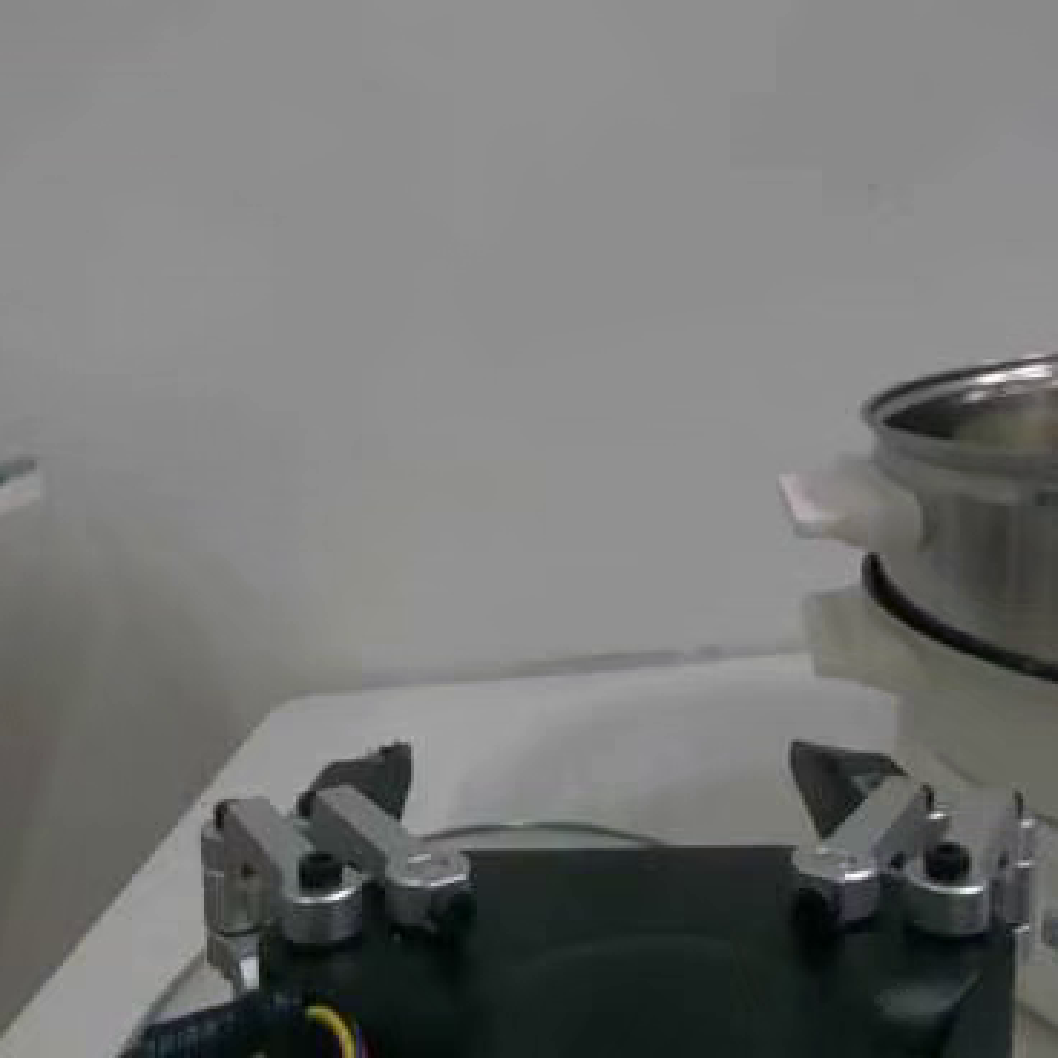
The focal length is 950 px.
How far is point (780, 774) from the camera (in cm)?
54.9
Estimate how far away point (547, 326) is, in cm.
66.9
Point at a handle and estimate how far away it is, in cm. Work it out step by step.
Location: (849, 504)
Opposite edges: (786, 506), (918, 506)
Apparent span = 918 - 786 = 132 px
True span ≈ 4.9 cm
Depth = focal length × true span / apparent span = 950 × 4.9 / 132 = 35.3 cm
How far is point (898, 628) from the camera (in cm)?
35.7
